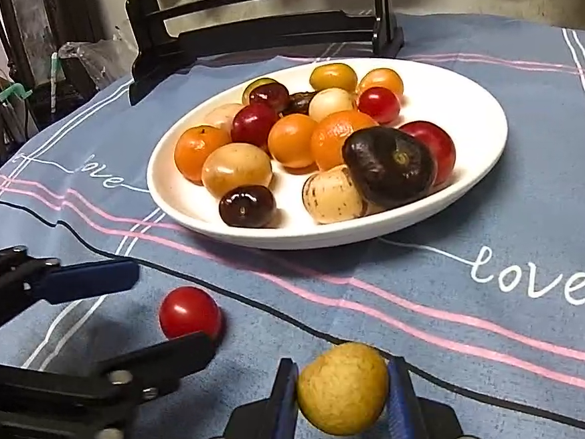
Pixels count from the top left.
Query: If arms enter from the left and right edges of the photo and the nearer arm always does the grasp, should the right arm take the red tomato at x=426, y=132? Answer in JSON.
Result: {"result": "yes"}
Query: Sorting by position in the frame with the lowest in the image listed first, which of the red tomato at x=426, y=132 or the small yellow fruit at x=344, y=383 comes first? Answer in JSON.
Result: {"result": "the small yellow fruit"}
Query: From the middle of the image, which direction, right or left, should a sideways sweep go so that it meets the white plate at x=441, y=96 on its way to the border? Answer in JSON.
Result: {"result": "right"}
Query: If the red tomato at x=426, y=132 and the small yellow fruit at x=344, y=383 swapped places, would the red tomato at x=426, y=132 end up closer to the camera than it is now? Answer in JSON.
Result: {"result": "yes"}
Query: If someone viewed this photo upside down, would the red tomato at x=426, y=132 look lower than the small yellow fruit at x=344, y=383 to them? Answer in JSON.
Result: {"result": "yes"}
